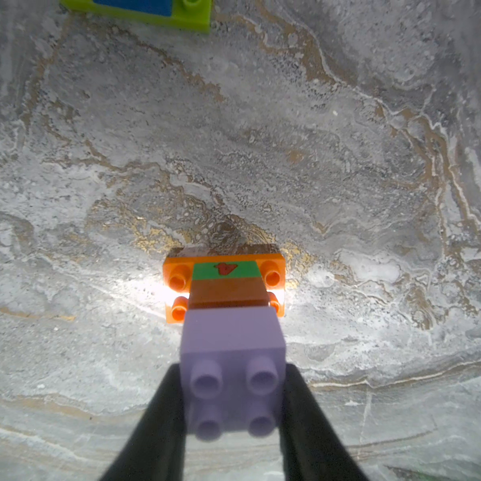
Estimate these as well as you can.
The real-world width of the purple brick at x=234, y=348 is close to 3 centimeters.
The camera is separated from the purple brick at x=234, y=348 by 8 centimeters.
